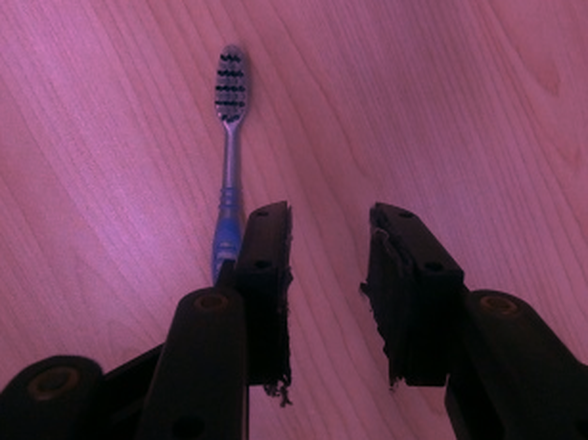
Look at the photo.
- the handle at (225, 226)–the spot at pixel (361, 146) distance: 0.068m
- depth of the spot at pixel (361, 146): 0.183m
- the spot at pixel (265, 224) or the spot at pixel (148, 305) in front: the spot at pixel (265, 224)
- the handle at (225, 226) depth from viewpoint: 0.172m
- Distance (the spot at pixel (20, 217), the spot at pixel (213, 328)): 0.149m
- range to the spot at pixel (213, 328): 0.065m
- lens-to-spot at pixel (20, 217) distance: 0.172m
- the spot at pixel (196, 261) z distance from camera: 0.184m
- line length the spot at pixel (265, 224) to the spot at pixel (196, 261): 0.098m
